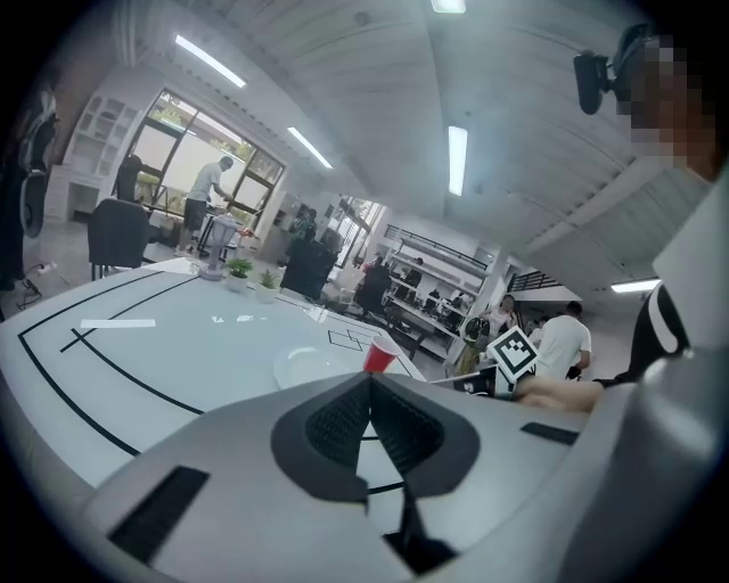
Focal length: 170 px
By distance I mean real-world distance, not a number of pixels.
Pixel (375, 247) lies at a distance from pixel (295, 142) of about 11 ft.
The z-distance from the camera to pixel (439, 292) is 12 ft.
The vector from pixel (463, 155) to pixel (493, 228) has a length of 7 ft.
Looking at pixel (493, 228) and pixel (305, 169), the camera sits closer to pixel (493, 228).
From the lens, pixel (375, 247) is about 15 ft away.
